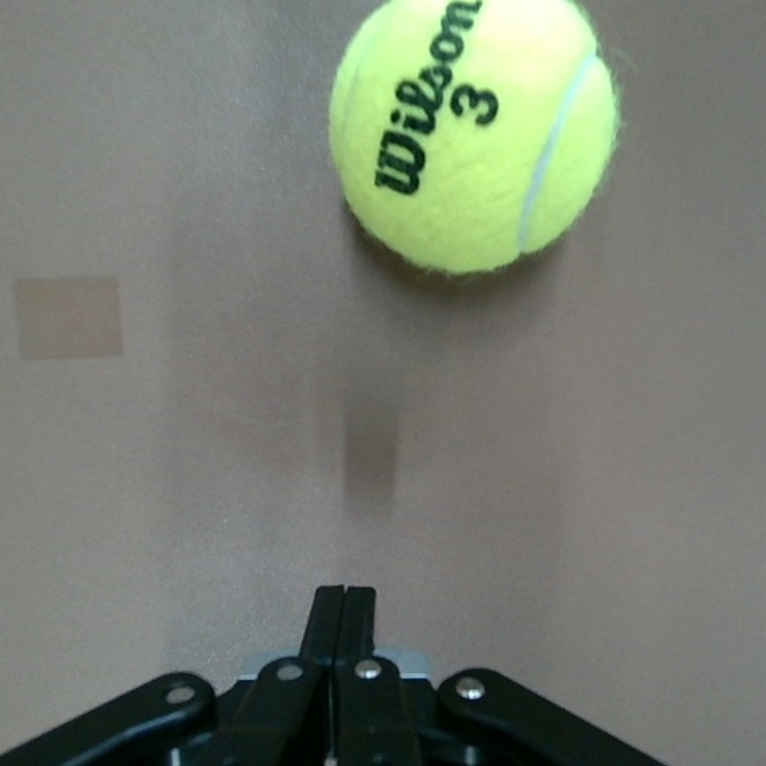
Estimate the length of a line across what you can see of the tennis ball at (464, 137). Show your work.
Physical size ≈ 6.8 cm
Edge pixels: (329, 137), (615, 137)
Size in pixels = 615 − 329 = 286 px
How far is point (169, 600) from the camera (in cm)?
19.7
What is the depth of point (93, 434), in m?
0.188
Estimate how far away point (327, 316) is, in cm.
18.9
